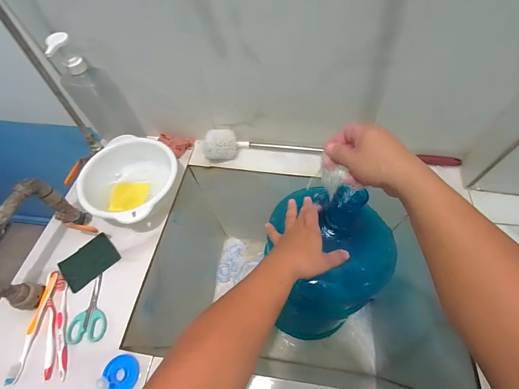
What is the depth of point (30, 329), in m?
0.468
